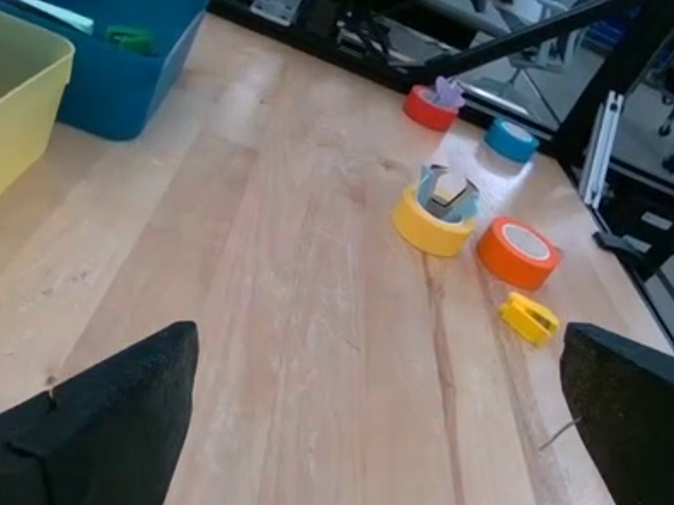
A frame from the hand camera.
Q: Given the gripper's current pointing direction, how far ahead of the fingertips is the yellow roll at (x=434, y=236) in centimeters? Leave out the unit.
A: 29.5
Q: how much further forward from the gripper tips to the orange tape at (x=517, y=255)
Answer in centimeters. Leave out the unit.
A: 30.1
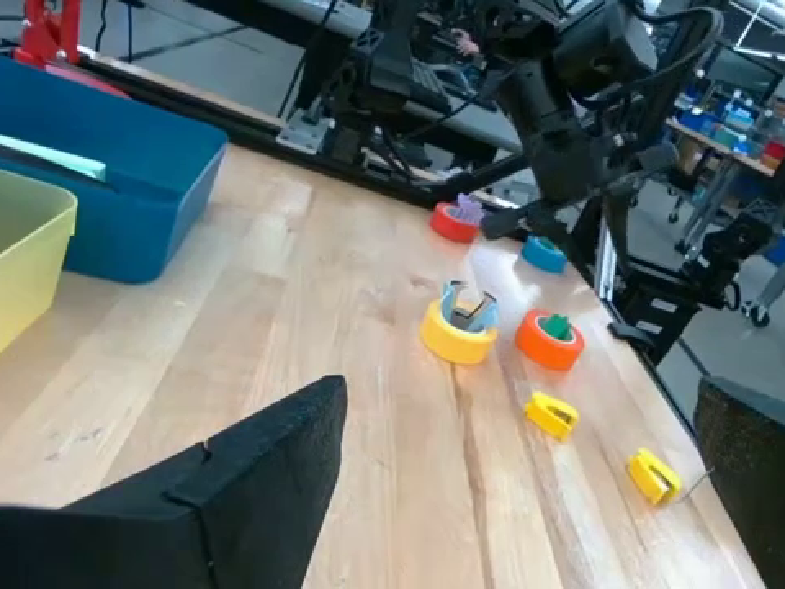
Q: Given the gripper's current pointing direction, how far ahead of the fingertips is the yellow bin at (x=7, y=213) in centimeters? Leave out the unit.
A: 20.1
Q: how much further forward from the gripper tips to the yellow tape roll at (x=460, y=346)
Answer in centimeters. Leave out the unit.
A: 29.2
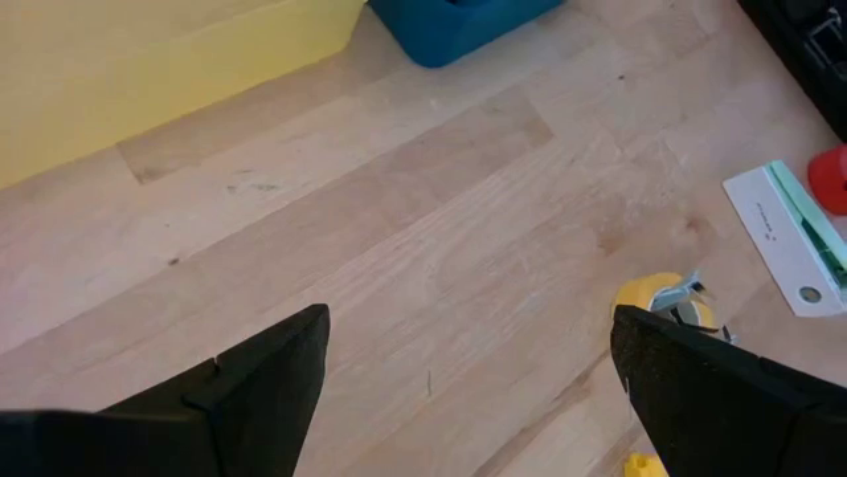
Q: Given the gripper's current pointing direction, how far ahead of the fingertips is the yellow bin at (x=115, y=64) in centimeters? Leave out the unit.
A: 9.8
